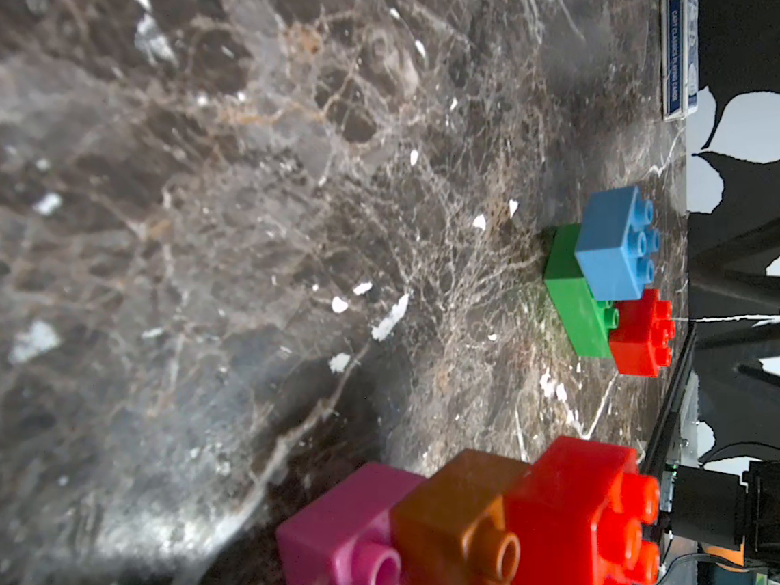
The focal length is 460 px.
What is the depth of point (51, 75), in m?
0.066
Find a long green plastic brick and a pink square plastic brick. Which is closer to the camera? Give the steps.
Long green plastic brick: pixel (588, 317), depth ≈ 22.3 cm
Pink square plastic brick: pixel (337, 545), depth ≈ 9.1 cm
Depths: 9.1 < 22.3
Closer to the camera: pink square plastic brick
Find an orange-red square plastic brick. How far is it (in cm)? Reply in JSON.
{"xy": [579, 505], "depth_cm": 9.5}
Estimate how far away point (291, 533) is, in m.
0.097
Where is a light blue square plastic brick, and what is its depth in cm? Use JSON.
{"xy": [615, 242], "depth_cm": 18.3}
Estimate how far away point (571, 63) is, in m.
0.229
